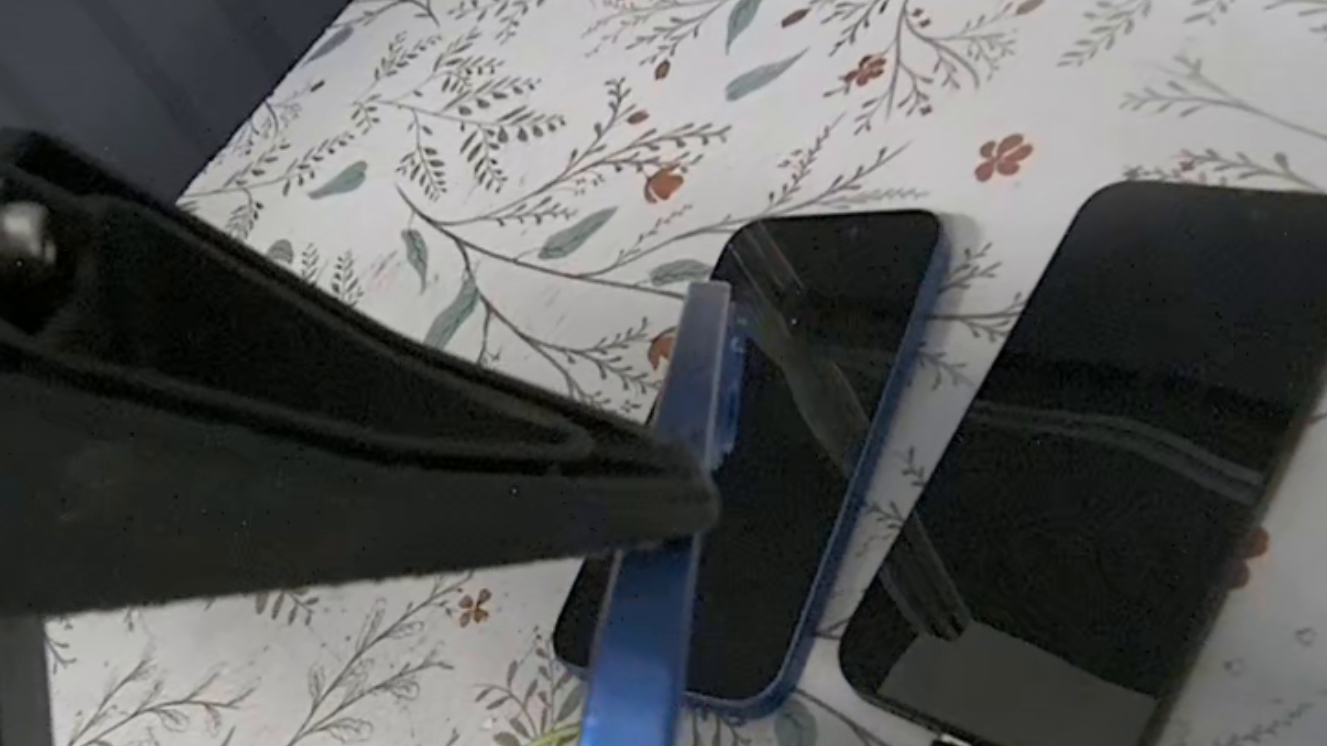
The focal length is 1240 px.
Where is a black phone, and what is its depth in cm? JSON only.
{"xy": [1041, 605], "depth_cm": 26.9}
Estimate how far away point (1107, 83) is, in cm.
35.0
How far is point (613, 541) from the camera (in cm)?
11.1
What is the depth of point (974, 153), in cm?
36.1
